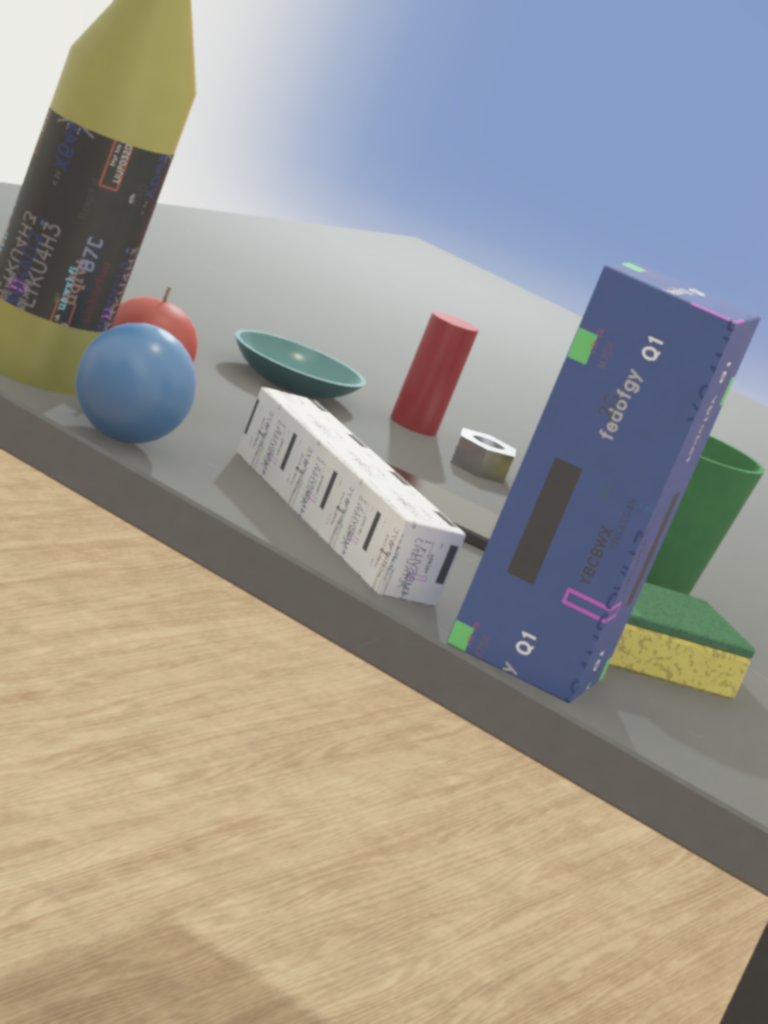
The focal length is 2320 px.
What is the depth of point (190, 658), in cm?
388.1
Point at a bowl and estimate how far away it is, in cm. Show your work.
Location: (300, 359)
Opposite edges: (238, 344), (354, 391)
Size in the image = √((354 - 238)² + (391 - 344)²) = 125 px
Actual size ≈ 8.4 cm
Depth = focal length · actual size / size in the image = 2320 · 8.4 / 125 = 155.9 cm
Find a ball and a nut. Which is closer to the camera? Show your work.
Ball: pixel (135, 383), depth ≈ 125.5 cm
Nut: pixel (483, 456), depth ≈ 154.4 cm
Depths: 125.5 < 154.4
Answer: ball
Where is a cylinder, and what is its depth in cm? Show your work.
Location: (434, 373)
Opposite edges: (411, 430), (457, 317)
Size in the image = √((457 - 411)² + (430 - 317)²) = 122 px
Actual size ≈ 8.4 cm
Depth = focal length · actual size / size in the image = 2320 · 8.4 / 122 = 159.7 cm
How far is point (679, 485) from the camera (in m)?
1.164
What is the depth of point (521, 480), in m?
1.147
